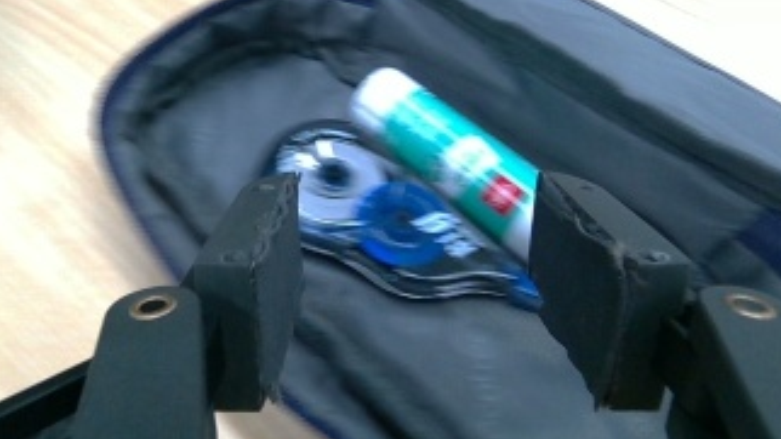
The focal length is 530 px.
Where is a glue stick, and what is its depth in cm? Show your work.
Location: (457, 156)
Edges: (433, 185), (477, 127)
Apparent size = √((477 − 433)² + (185 − 127)²) = 73 px
Physical size ≈ 2.4 cm
Depth = focal length × physical size / apparent size = 530 × 2.4 / 73 = 17.4 cm
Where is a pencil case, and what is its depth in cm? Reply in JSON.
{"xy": [435, 384], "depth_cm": 14.2}
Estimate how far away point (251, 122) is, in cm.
19.5
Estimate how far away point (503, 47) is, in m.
0.179
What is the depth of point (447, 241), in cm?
16.5
